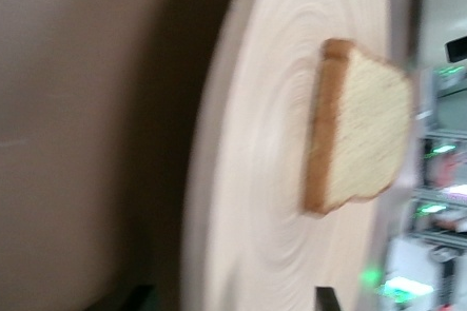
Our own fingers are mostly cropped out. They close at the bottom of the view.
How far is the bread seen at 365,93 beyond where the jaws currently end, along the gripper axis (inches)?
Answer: about 5 inches
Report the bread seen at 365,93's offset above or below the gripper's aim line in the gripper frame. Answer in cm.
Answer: 9 centimeters up
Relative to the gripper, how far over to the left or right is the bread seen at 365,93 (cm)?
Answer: 8 centimeters to the right
